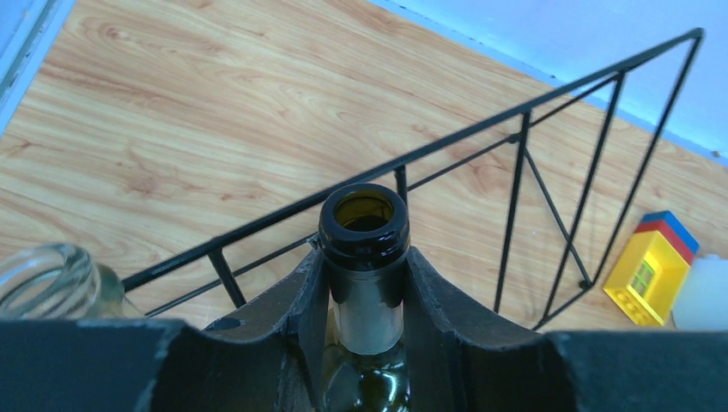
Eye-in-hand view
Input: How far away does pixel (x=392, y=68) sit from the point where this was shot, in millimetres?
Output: Around 417 mm.
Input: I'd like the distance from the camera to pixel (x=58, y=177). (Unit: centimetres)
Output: Around 30.1 cm.
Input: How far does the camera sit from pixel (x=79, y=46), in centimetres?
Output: Around 32.5 cm.
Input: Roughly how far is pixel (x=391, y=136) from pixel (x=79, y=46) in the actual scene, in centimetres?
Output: Around 29.8 cm.
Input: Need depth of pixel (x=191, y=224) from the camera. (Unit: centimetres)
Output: Around 32.5 cm.
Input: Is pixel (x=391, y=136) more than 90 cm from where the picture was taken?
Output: Nope.
